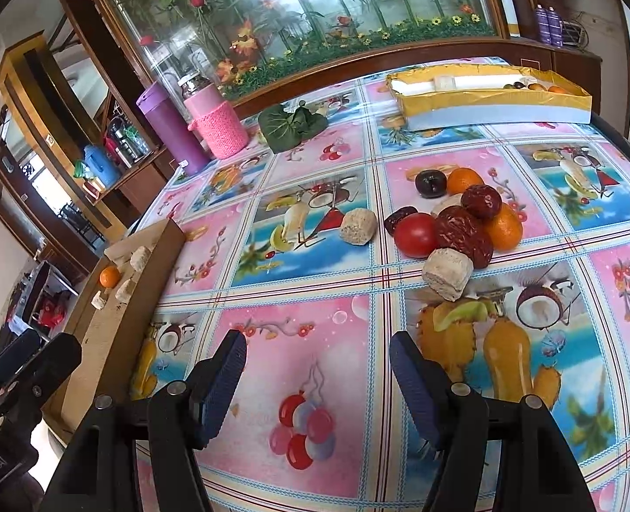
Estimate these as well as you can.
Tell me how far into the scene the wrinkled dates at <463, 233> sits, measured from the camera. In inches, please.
5.3
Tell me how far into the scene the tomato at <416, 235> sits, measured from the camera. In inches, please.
6.3
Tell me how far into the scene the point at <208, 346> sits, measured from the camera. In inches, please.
7.7
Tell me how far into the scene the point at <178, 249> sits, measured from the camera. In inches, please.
12.2
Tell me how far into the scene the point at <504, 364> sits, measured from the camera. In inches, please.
4.3
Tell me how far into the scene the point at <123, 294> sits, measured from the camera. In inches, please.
10.3
